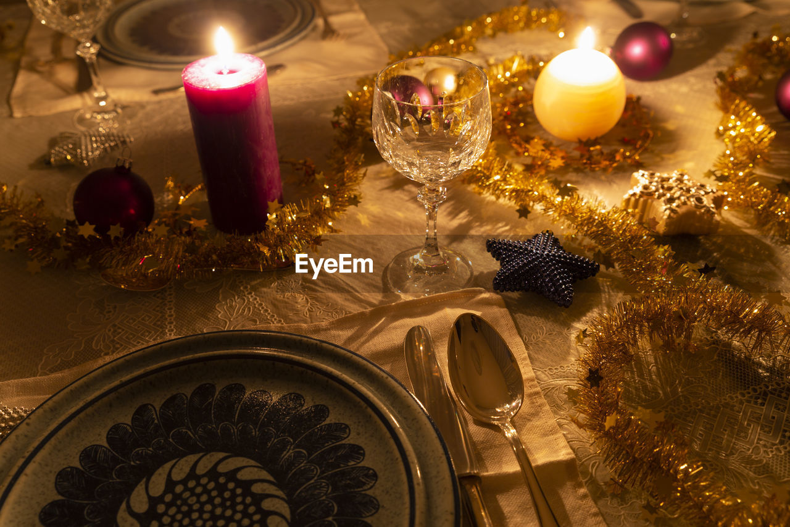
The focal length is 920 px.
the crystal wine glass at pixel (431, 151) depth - 62 centimetres
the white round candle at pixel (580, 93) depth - 74 centimetres
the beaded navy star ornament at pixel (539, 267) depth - 61 centimetres
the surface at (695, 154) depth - 77 centimetres
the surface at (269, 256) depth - 66 centimetres
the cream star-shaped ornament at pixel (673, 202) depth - 66 centimetres
